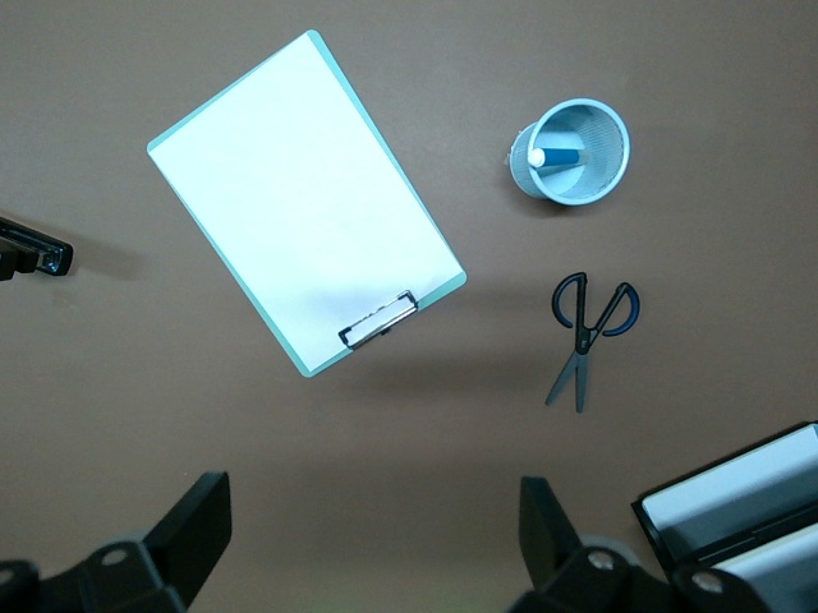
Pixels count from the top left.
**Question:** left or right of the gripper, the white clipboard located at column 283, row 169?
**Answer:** The white clipboard located at column 283, row 169? left.

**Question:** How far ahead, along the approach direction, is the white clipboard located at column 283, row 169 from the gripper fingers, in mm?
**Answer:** Roughly 389 millimetres ahead of the tips.

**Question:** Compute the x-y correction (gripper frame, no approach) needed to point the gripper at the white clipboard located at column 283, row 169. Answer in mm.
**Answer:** Go 124 millimetres to the left and 166 millimetres up.

